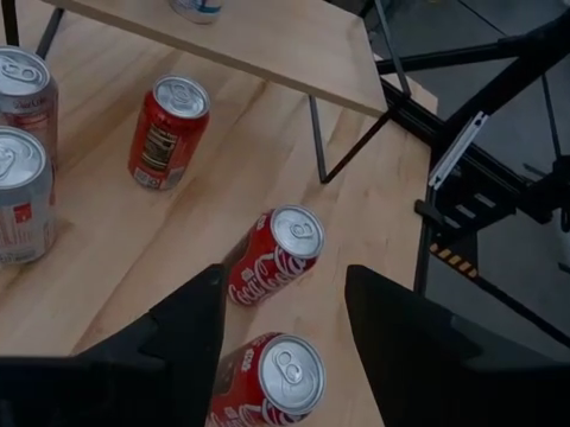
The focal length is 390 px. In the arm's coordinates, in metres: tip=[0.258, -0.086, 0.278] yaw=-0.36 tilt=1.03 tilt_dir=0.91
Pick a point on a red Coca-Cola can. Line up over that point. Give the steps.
Red Coca-Cola can: at (276, 254)
Where the gripper would land: (113, 413)
Error right in the image ≈ 0.092 m
Error up in the image ≈ 0.115 m
Image right, in the arm's axes = (cos(yaw), sin(yaw)) = (cos(-0.36), sin(-0.36)) = (0.936, -0.352)
Image up, in the arm's axes = (-sin(yaw), cos(yaw)) = (0.352, 0.936)
Move = error right × image right + error up × image up = 0.092 × (0.936, -0.352) + 0.115 × (0.352, 0.936) = (0.127, 0.075) m
New position = tip + move = (0.258, -0.086) + (0.127, 0.075) = (0.385, -0.011) m
Length of the move = √(0.127² + 0.075²) = 0.147 m
Lined up already (within 0.02 m)? 0.147 ≥ 0.02, so no
